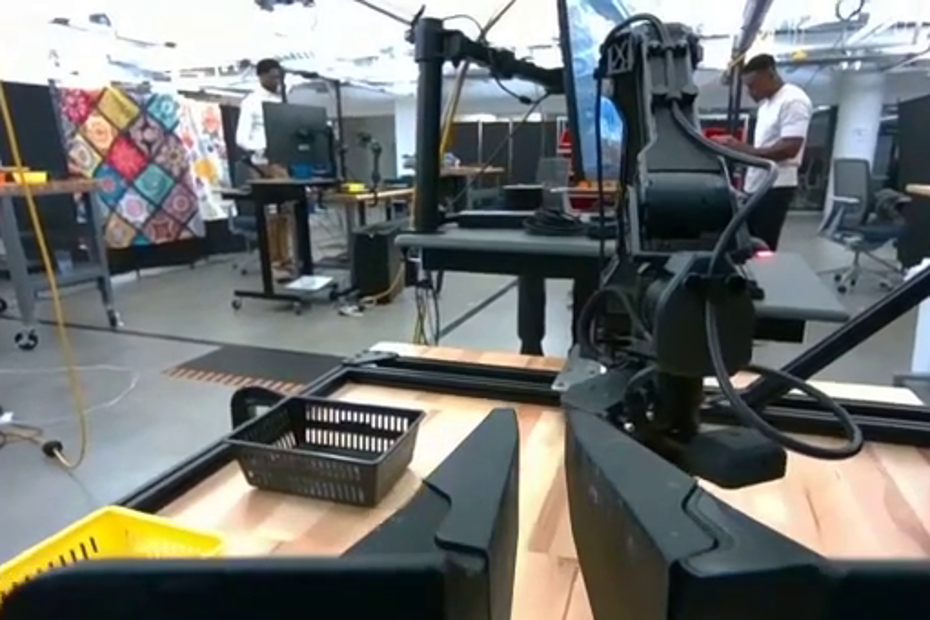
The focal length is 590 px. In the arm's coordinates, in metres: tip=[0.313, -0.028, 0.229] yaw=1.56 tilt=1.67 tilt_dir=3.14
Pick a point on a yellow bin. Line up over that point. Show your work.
Yellow bin: at (117, 533)
Where the gripper would land: below the picture
Gap right in the picture: about -0.262 m
Gap up in the picture: about 0.256 m
Picture right, in the arm's axes = (cos(yaw), sin(yaw)) = (cos(1.56), sin(1.56)) = (0.011, 1.000)
Picture up, in the arm's axes = (-sin(yaw), cos(yaw)) = (-1.000, 0.011)
Move = gap right * picture right + gap up * picture up = -0.262 * (0.011, 1.000) + 0.256 * (-1.000, 0.011) = (-0.259, -0.259) m
Goal = tip + move = (0.313, -0.028) + (-0.259, -0.259) = (0.054, -0.287) m
Length of the move = sqrt((-0.259)^2 + (-0.259)^2) = 0.366 m
Lined up to begin with (within 0.02 m)? 0.366 >= 0.02, so no
